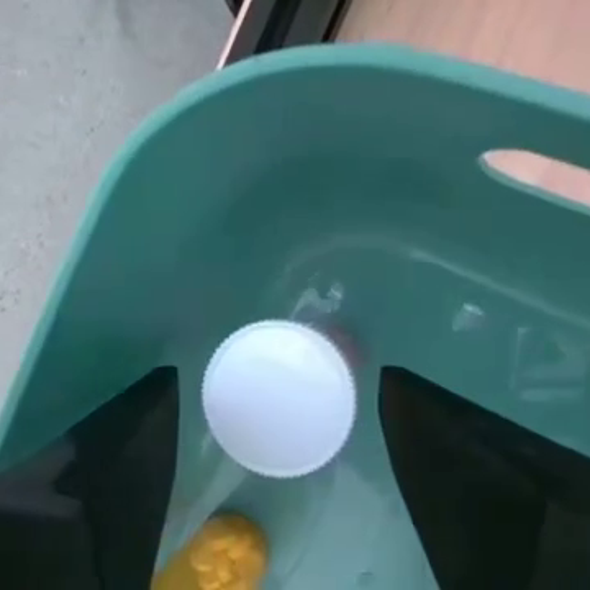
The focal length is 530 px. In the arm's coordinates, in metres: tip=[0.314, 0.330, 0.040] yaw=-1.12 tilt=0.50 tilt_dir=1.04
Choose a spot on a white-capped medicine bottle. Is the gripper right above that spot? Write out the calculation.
White-capped medicine bottle: at (277, 399)
Going straight down, the gripper lands at: (283, 393)
Offset right in the picture ≈ 0.004 m
Offset up in the picture ≈ 0.002 m
Picture right, in the arm's axes = (cos(yaw), sin(yaw)) = (cos(-1.12), sin(-1.12)) = (0.436, -0.900)
Picture up, in the arm's axes = (-sin(yaw), cos(yaw)) = (0.900, 0.436)
Move = offset right × picture right + offset up × picture up = 0.004 × (0.436, -0.900) + 0.002 × (0.900, 0.436) = (0.004, -0.003) m
Target = tip + move = (0.314, 0.330) + (0.004, -0.003) = (0.318, 0.327) m
Length of the move = √(0.004² + (-0.003)²) = 0.005 m
Lined up (within 0.02 m)? 0.005 < 0.02, so yes
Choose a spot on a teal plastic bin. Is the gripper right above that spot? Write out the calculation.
Teal plastic bin: at (195, 213)
Going straight down, the gripper lands at: (283, 393)
Offset right in the picture ≈ -0.011 m
Offset up in the picture ≈ 0.034 m
Picture right, in the arm's axes = (cos(yaw), sin(yaw)) = (cos(-1.12), sin(-1.12)) = (0.436, -0.900)
Picture up, in the arm's axes = (-sin(yaw), cos(yaw)) = (0.900, 0.436)
Move = offset right × picture right + offset up × picture up = -0.011 × (0.436, -0.900) + 0.034 × (0.900, 0.436) = (0.026, 0.025) m
Target = tip + move = (0.314, 0.330) + (0.026, 0.025) = (0.340, 0.355) m
Length of the move = √(0.026² + 0.025²) = 0.036 m
Lined up (within 0.02 m)? 0.036 ≥ 0.02, so no
